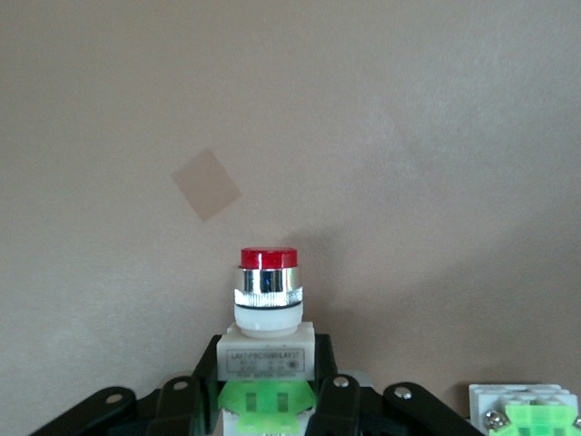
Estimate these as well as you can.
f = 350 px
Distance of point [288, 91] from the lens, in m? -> About 0.171 m from the camera.
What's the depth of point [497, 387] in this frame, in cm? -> Around 14.9 cm.
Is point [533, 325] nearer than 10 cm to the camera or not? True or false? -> False
